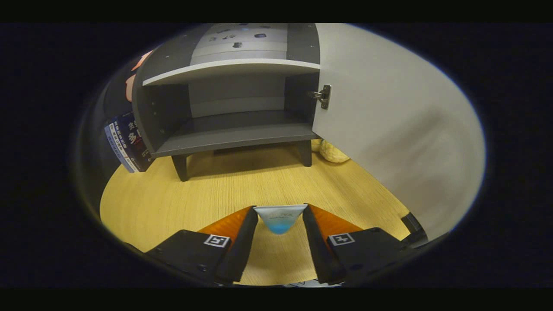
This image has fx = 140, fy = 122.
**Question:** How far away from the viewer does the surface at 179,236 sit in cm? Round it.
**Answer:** 6 centimeters

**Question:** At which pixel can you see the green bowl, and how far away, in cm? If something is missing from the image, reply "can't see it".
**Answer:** can't see it

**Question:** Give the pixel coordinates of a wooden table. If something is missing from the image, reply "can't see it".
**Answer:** 173,198

